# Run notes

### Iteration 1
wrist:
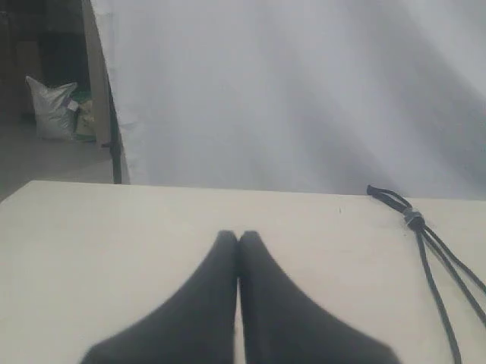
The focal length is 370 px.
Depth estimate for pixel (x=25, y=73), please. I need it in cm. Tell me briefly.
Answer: Pixel (x=25, y=73) sits 205.3 centimetres from the camera.
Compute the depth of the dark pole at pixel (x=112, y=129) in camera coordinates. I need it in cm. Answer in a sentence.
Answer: The distance between the camera and the dark pole at pixel (x=112, y=129) comes out to 80.6 centimetres.
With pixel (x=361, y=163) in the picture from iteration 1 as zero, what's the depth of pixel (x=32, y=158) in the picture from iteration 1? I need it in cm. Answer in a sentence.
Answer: The depth offset of pixel (x=32, y=158) in the picture from iteration 1 relative to pixel (x=361, y=163) in the picture from iteration 1 is 79.1 centimetres.
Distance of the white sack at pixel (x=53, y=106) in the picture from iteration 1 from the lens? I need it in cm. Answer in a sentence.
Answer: The white sack at pixel (x=53, y=106) in the picture from iteration 1 has a depth from the camera of 181.2 centimetres.

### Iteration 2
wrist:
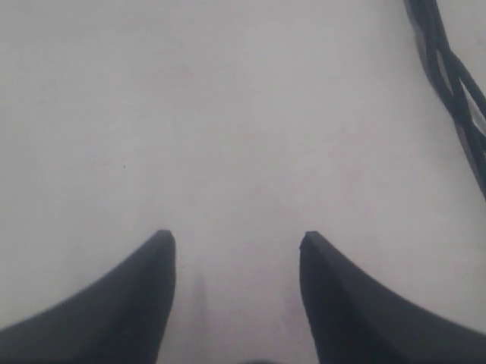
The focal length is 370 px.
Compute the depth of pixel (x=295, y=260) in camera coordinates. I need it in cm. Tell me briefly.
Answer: The camera is separated from pixel (x=295, y=260) by 21.6 centimetres.
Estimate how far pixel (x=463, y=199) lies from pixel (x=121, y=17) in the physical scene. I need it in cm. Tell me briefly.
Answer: distance from pixel (x=121, y=17) to pixel (x=463, y=199) is roughly 26.3 centimetres
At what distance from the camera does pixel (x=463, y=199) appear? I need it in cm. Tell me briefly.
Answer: The z-distance from the camera to pixel (x=463, y=199) is 23.8 centimetres.
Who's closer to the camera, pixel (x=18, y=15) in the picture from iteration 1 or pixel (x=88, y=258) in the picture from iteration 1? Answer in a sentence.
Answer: Of pixel (x=18, y=15) in the picture from iteration 1 and pixel (x=88, y=258) in the picture from iteration 1, the one in front from the camera's view is pixel (x=88, y=258) in the picture from iteration 1.
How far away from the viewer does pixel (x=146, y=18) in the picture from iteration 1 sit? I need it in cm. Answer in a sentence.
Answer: Looking through the camera, pixel (x=146, y=18) in the picture from iteration 1 is about 71.6 centimetres away.
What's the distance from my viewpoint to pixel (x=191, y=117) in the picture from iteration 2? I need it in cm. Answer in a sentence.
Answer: Measured from the camera, pixel (x=191, y=117) in the picture from iteration 2 is 24.6 centimetres away.
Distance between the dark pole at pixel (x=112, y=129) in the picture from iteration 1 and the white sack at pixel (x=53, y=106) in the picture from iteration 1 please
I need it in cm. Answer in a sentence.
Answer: The distance of the dark pole at pixel (x=112, y=129) in the picture from iteration 1 from the white sack at pixel (x=53, y=106) in the picture from iteration 1 is about 120.4 centimetres.
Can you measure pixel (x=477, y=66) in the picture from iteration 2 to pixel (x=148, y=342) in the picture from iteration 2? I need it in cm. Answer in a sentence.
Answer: Taking depth into account, pixel (x=477, y=66) in the picture from iteration 2 and pixel (x=148, y=342) in the picture from iteration 2 are 29.5 centimetres apart.
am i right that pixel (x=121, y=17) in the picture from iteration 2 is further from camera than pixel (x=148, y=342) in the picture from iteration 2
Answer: Yes
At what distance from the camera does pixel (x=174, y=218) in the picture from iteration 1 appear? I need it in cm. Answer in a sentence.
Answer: Relative to the camera, pixel (x=174, y=218) in the picture from iteration 1 sits at a depth of 58.7 centimetres.
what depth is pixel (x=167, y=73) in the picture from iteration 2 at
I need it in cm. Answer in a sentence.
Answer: In camera coordinates, pixel (x=167, y=73) in the picture from iteration 2 has a depth of 25.7 centimetres.
